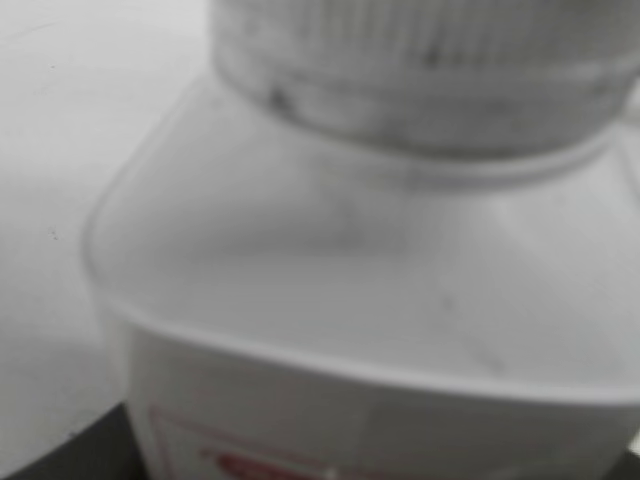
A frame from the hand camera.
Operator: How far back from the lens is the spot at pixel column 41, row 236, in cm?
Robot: 18.5 centimeters
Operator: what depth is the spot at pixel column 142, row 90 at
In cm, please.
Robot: 27.1 centimeters
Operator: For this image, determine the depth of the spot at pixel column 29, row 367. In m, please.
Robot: 0.149 meters
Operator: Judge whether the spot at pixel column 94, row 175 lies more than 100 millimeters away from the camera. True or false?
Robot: true
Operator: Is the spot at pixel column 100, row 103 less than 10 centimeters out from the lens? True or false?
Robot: false
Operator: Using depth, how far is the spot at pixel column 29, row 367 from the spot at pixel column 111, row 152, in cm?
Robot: 11.1 centimeters
